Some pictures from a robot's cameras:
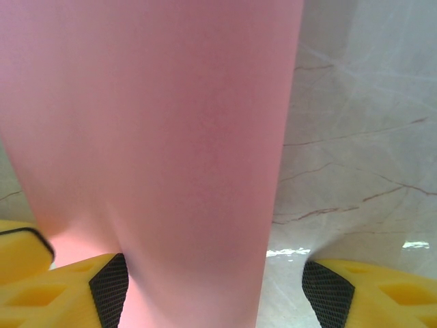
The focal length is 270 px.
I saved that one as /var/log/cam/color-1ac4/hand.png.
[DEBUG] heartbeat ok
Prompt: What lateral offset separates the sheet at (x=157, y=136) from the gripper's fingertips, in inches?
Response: 0.7 inches left.

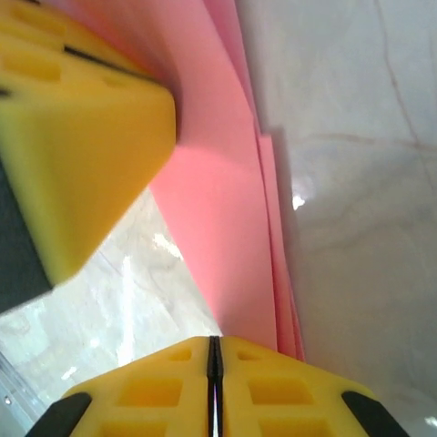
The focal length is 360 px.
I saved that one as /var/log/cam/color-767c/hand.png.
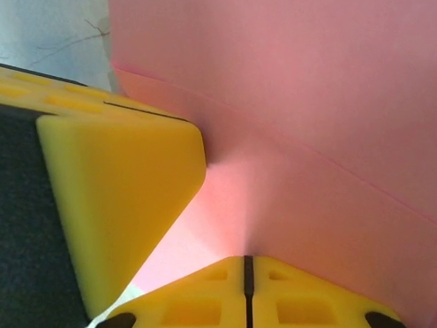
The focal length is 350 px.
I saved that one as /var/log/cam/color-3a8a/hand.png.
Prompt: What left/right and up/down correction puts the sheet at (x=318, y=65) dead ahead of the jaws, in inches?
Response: 0.5 inches right, then 2.3 inches up.

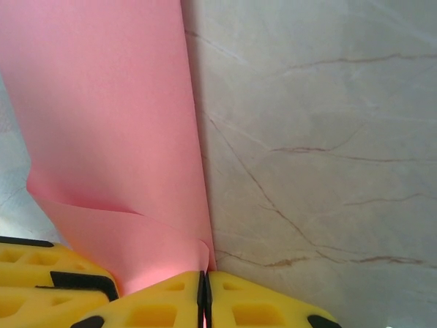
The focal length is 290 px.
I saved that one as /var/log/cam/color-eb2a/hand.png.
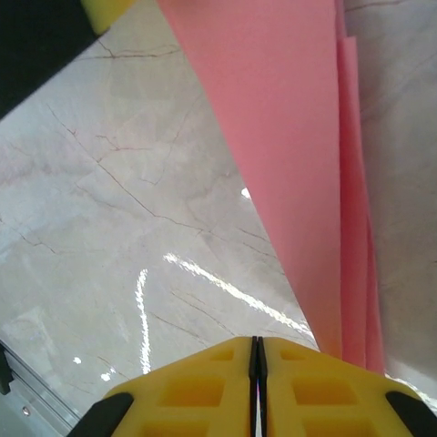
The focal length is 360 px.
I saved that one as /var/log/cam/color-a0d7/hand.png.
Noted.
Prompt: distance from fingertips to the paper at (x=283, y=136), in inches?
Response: 2.2 inches.

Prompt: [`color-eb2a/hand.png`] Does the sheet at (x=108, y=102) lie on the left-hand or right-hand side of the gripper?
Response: Left.

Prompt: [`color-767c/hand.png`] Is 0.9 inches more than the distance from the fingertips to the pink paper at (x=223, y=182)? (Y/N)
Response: N.

